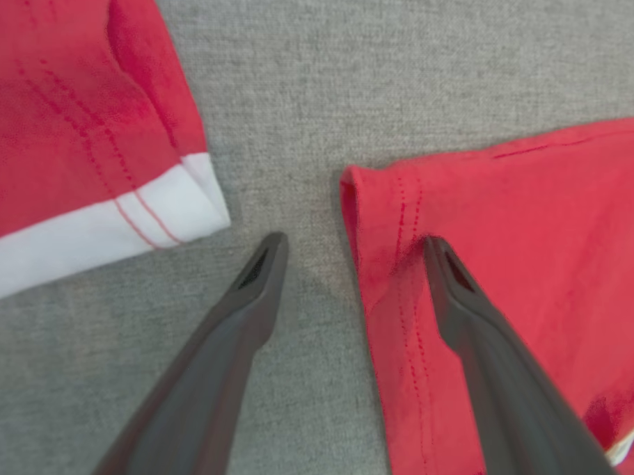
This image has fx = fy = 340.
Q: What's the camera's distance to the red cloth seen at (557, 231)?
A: 11.6 centimeters
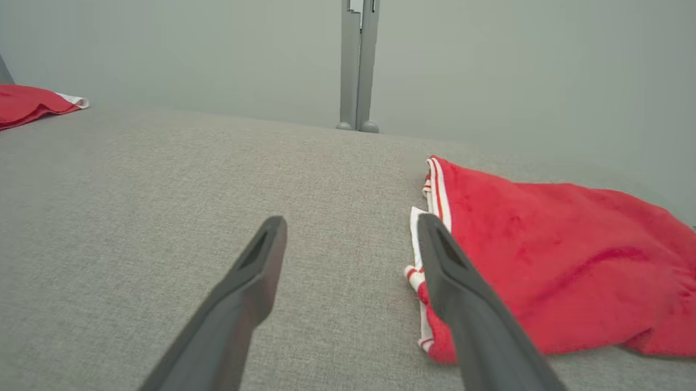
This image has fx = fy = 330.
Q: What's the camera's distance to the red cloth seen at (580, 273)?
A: 22.5 centimeters
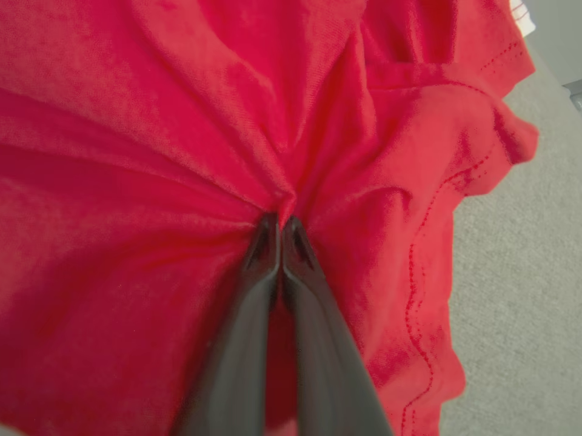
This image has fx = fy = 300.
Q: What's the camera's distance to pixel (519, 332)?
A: 12.4 centimeters
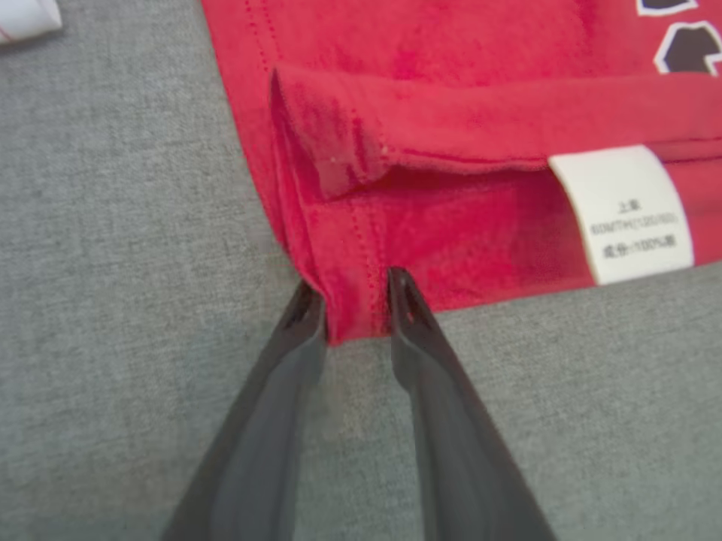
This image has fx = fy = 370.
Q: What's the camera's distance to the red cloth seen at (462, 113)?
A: 8.9 centimeters
